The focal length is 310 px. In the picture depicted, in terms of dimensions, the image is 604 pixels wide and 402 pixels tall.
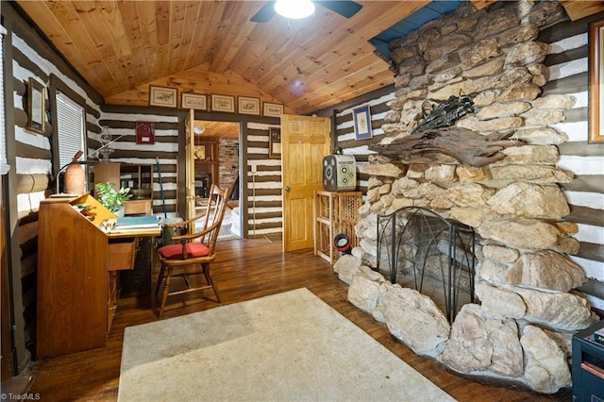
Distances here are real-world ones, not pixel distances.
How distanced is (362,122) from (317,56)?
3.76 feet

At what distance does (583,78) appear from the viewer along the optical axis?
197 centimetres

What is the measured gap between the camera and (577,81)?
1997 millimetres

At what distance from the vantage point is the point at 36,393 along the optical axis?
185 centimetres

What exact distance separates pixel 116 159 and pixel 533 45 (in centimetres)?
530

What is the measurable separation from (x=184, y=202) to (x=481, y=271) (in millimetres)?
4492

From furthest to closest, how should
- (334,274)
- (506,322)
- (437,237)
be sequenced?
(334,274) > (437,237) > (506,322)

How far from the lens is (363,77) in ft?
13.0

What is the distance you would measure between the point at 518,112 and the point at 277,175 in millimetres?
4415

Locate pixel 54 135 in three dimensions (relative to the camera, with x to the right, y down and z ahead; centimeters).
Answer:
(-217, -58, 269)

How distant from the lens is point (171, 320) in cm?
273

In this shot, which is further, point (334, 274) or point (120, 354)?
point (334, 274)

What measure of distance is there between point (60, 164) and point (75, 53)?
106 centimetres

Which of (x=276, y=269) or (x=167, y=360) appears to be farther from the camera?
(x=276, y=269)

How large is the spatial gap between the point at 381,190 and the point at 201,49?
317 centimetres

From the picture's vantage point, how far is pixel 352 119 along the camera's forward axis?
4.77m

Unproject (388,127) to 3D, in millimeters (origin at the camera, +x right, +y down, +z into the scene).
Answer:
(918, -777, 3266)

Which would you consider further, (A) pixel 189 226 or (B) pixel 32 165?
(A) pixel 189 226

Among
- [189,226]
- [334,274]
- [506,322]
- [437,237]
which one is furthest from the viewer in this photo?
[189,226]

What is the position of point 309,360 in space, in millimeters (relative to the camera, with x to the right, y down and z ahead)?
(49, 1116, 2143)

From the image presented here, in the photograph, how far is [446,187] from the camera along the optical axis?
2592 mm

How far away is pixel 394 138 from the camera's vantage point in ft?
10.2

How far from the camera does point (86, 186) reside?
3582mm
